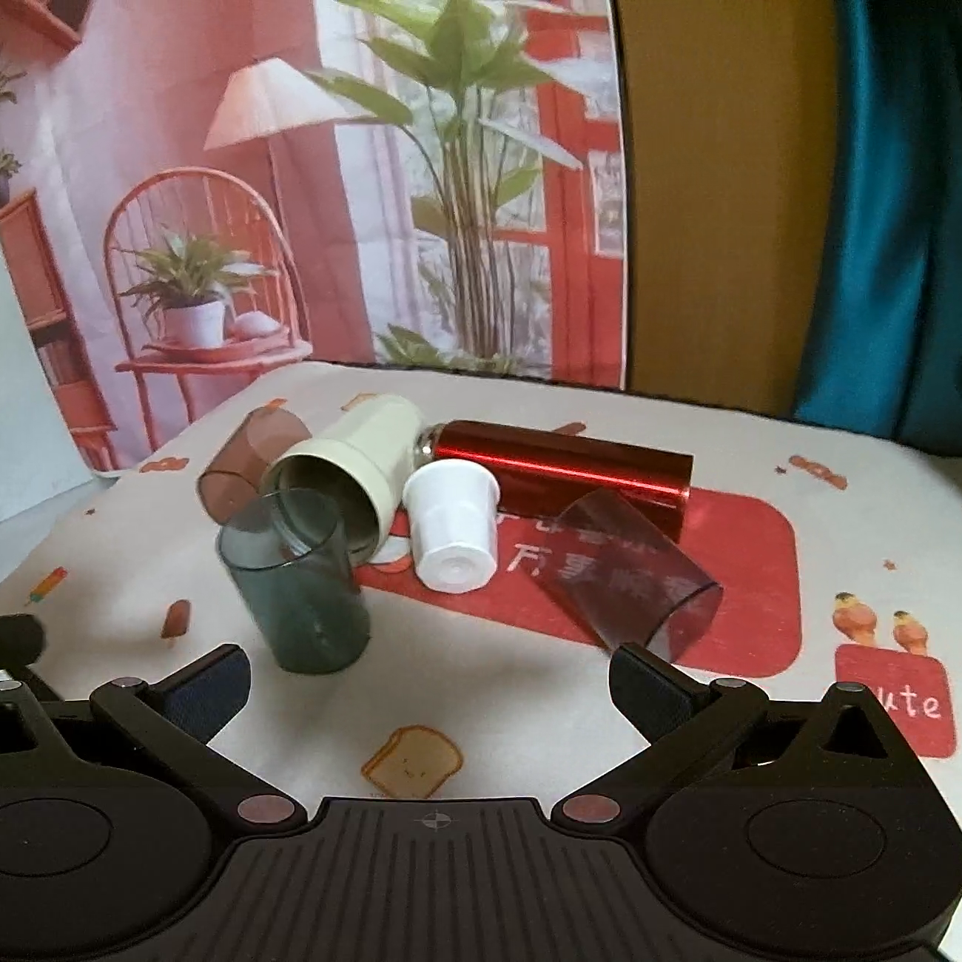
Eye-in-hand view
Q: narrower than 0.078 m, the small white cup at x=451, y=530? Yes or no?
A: Yes.
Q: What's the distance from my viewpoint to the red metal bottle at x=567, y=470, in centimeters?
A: Depth: 36.0 cm.
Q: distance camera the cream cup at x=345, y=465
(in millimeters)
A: 330 mm.
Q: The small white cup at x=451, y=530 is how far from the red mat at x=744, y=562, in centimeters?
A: I get 20.3 cm.
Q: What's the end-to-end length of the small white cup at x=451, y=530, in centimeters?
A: Best guess, 8.5 cm.
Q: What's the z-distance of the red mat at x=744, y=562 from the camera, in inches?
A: 13.3 in or so.
